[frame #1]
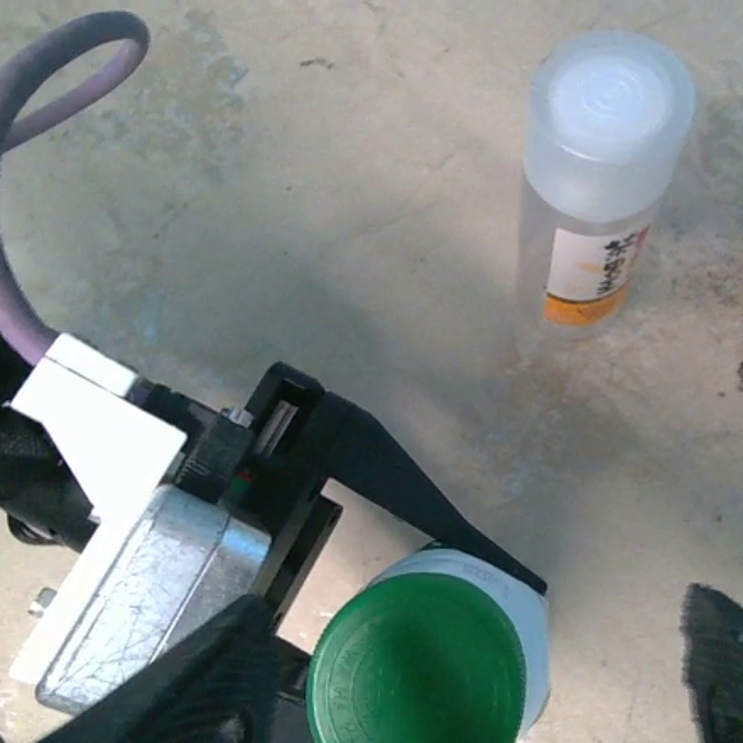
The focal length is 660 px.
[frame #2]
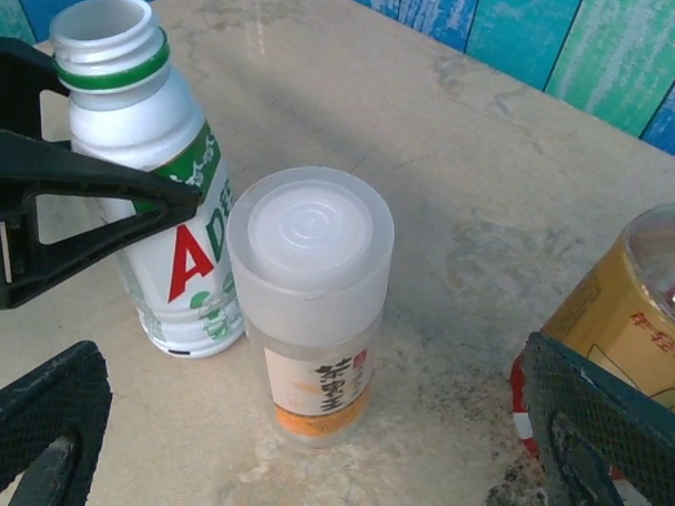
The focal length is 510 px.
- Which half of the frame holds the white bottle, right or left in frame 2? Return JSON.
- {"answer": "left"}
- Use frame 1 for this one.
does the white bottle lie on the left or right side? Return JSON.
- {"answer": "right"}
